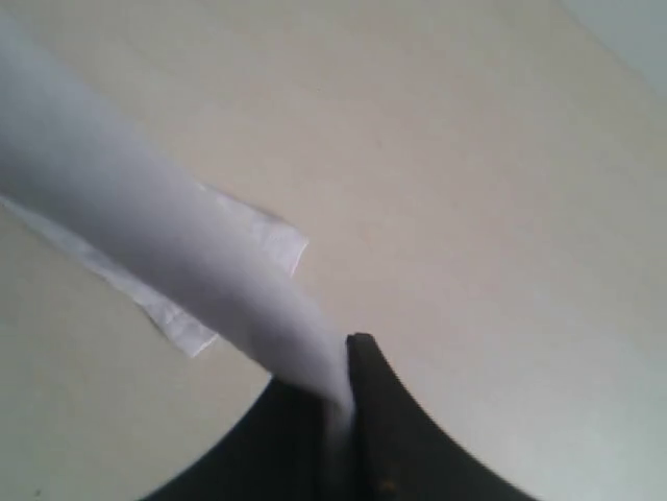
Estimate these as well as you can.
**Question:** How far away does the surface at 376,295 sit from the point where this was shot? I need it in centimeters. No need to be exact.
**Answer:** 31 cm.

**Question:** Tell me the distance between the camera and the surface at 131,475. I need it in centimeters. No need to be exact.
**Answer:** 26 cm.

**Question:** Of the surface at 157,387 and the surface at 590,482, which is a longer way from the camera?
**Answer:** The surface at 590,482.

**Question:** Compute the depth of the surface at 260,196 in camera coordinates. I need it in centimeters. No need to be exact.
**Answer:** 29 cm.

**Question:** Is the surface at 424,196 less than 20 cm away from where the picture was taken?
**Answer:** No.

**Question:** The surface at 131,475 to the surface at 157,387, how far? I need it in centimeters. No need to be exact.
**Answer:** 4 cm.

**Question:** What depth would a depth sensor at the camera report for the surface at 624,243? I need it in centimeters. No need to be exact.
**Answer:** 36 cm.

